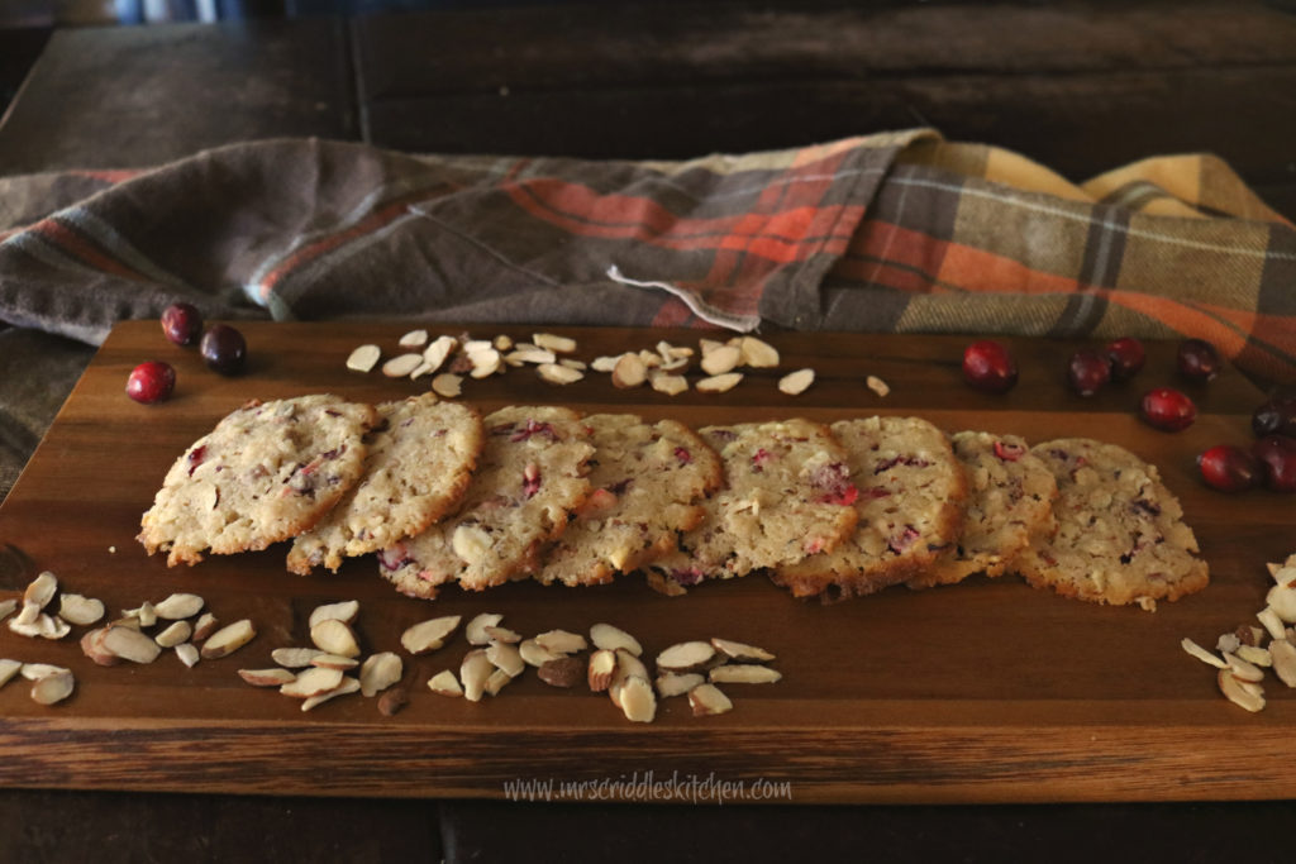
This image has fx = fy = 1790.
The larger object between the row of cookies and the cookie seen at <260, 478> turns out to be the row of cookies.
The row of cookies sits 0.50m from the camera.
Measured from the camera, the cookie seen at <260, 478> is 0.50m away.
